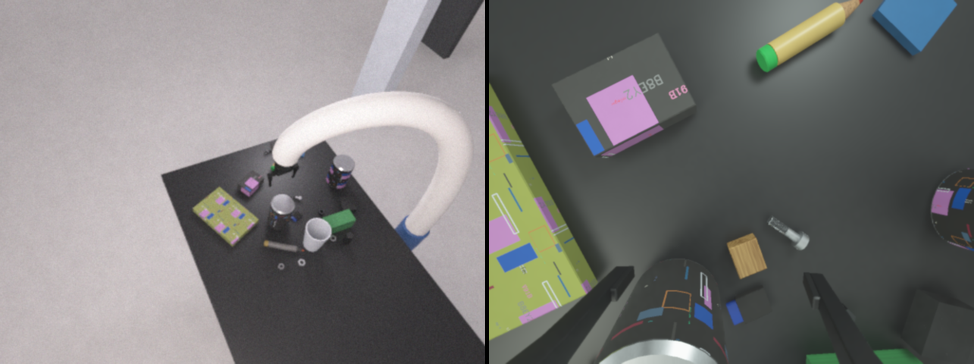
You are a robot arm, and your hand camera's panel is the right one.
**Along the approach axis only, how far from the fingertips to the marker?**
Approximately 128 mm.

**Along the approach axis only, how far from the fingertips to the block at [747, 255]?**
Approximately 97 mm.

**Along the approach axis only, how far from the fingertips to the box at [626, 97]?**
Approximately 88 mm.

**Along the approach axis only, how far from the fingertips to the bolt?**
Approximately 111 mm.

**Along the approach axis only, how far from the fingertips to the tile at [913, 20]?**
Approximately 157 mm.

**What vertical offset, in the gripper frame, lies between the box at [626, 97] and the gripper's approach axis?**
The box at [626, 97] is 80 mm up.

